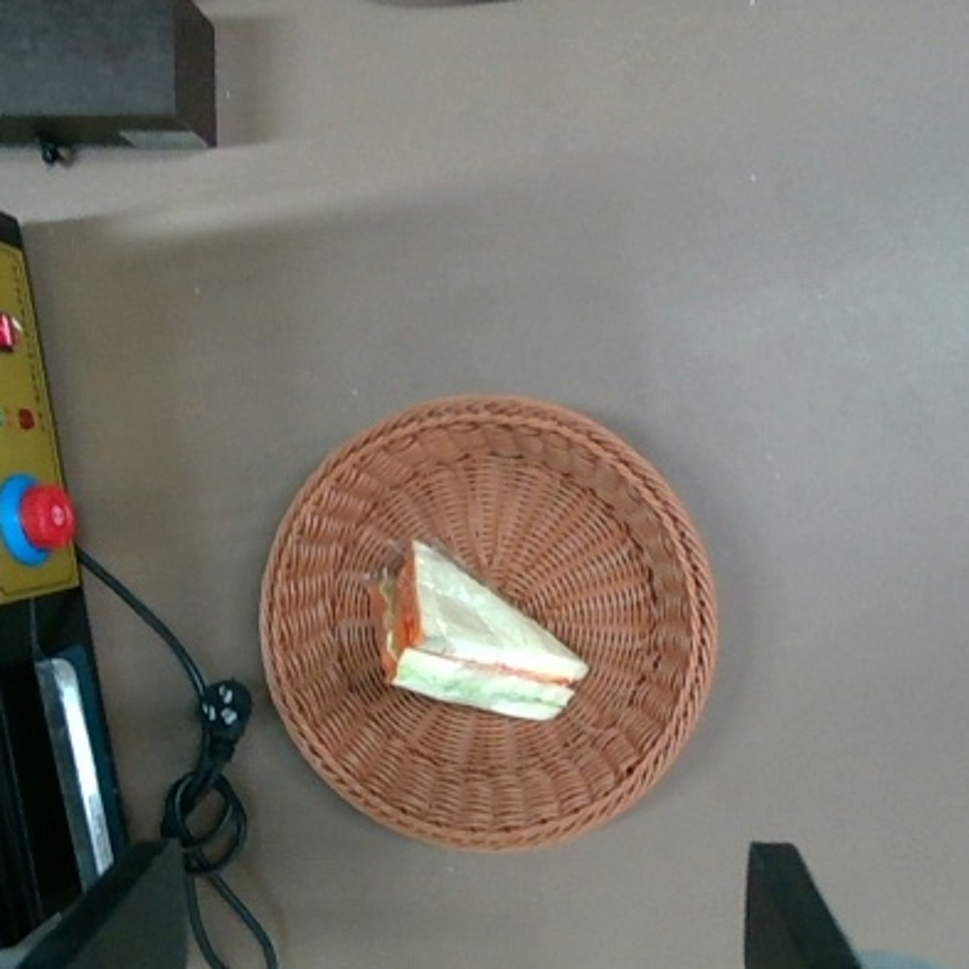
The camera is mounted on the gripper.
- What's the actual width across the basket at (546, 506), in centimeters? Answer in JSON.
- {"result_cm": 29.0}
